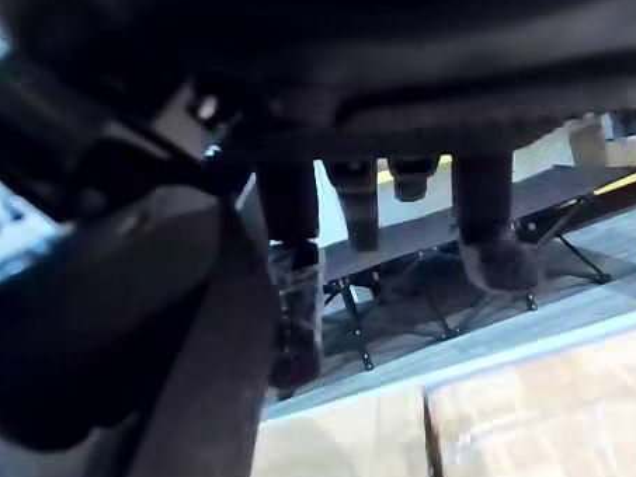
Operator: distance from the surface at (405, 466) to the surface at (601, 379)? A rough figure will do.
Robot: 14 cm
Operator: For this image, determine the depth of the surface at (277, 157). A rough figure will do.
Robot: 7 cm
Operator: How far from the surface at (277, 157) is the surface at (49, 476)? A rough figure will do.
Robot: 6 cm
Operator: Find the depth of the surface at (20, 251). A rough figure will do.
Robot: 5 cm
Operator: Give the 3D distance separating the surface at (20, 251) and the surface at (202, 68). A rough figure will do.
Robot: 3 cm
Operator: Which is farther away in this picture, the surface at (202, 68) or the surface at (601, 379)?
Robot: the surface at (601, 379)
Operator: Estimate the camera's range to the surface at (49, 476). A rough figure will do.
Robot: 7 cm
